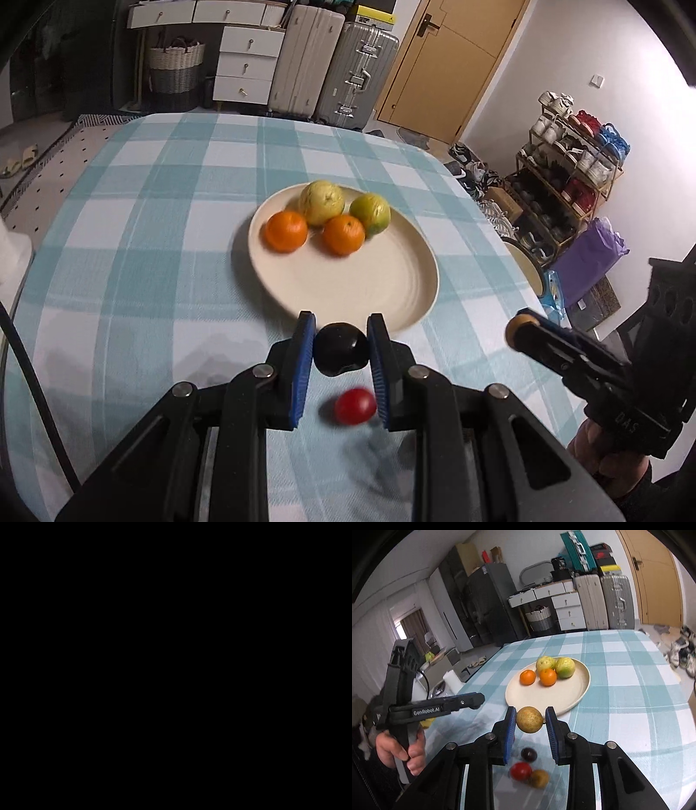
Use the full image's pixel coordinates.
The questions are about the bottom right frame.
Grasp planning: width of the tan fruit @ (529, 719)? 2.6 centimeters
At what distance from the camera does the tan fruit @ (529, 719) appear? 11.2 centimeters
